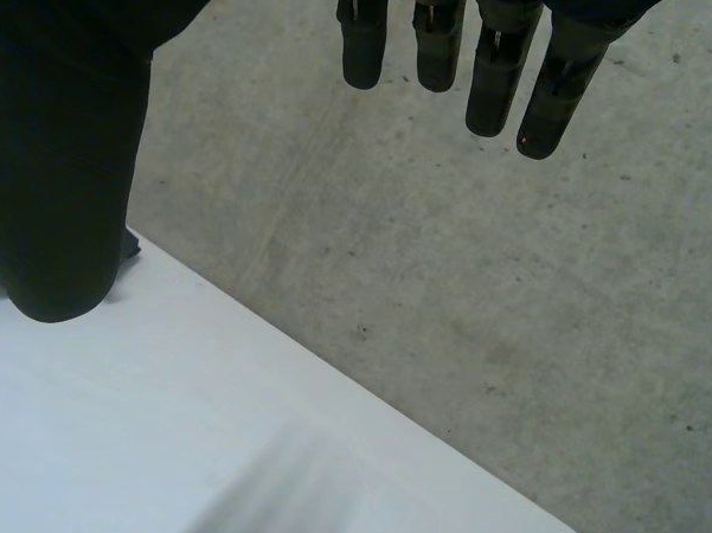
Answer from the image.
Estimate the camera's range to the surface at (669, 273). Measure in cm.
60.8
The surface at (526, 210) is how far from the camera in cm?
64.1
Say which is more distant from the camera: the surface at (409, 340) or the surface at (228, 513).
surface at (409, 340)
